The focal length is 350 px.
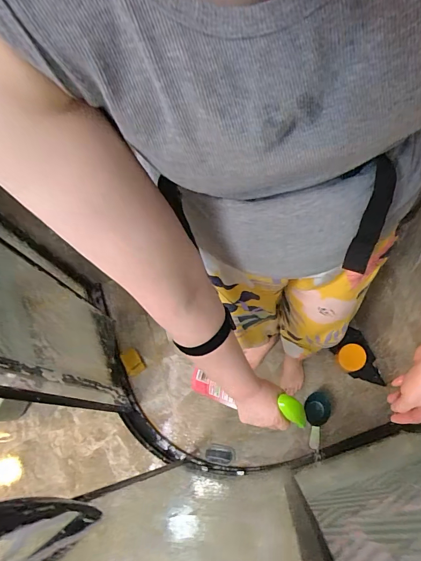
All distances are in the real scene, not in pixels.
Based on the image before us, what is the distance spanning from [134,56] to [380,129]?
16.5 centimetres

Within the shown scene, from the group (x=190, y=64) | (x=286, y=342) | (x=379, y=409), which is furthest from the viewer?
(x=379, y=409)

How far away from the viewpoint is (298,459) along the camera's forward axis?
1138mm

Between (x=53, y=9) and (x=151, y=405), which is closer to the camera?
(x=53, y=9)

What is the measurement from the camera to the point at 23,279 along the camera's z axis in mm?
1079

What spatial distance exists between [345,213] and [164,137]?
0.738 ft

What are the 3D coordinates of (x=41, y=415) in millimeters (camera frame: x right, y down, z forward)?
(-669, 563, 1426)

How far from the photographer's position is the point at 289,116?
9.56 inches

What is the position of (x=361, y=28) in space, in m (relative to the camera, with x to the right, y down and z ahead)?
(0.088, -0.136, 0.218)

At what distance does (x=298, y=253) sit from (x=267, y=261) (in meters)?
0.043

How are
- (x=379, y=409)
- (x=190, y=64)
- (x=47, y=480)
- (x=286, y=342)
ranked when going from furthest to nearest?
(x=47, y=480) → (x=379, y=409) → (x=286, y=342) → (x=190, y=64)

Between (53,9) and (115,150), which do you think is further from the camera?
(115,150)

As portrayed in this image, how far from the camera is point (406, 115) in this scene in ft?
0.829

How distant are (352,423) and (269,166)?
1172mm

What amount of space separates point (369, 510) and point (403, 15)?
551 millimetres

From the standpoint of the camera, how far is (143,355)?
1.456 metres

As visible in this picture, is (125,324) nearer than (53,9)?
No

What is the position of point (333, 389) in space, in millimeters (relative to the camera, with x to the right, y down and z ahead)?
(481, 424, 1233)

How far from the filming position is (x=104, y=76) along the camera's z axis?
0.730 feet

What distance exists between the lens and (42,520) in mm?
439

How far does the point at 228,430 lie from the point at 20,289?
2.713 feet

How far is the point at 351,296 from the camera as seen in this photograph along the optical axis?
0.630 metres

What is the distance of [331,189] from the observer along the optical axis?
376mm
